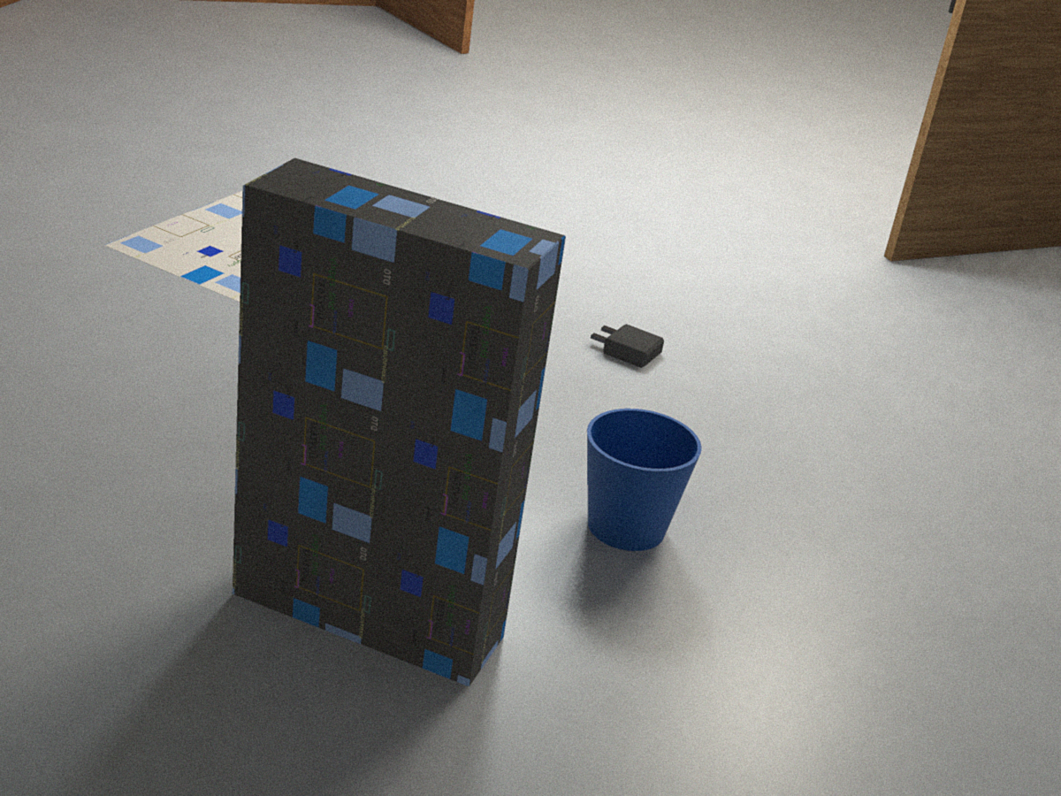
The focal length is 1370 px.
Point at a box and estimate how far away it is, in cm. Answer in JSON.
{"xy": [386, 410], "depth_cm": 82.5}
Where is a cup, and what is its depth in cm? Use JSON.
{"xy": [631, 491], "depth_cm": 101.3}
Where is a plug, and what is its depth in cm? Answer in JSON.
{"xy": [630, 344], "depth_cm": 131.0}
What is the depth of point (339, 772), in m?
0.820
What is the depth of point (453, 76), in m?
2.015
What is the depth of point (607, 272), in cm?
148.8
